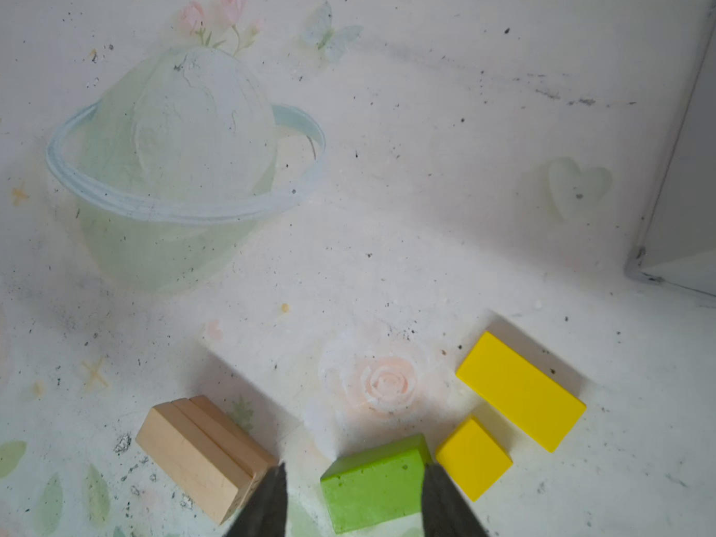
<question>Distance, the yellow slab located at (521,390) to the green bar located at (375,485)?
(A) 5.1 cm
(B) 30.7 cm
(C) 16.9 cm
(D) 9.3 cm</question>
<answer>(D)</answer>
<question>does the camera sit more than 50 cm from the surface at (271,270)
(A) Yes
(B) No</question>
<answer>(B)</answer>
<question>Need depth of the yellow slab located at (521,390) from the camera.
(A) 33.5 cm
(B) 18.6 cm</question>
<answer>(B)</answer>
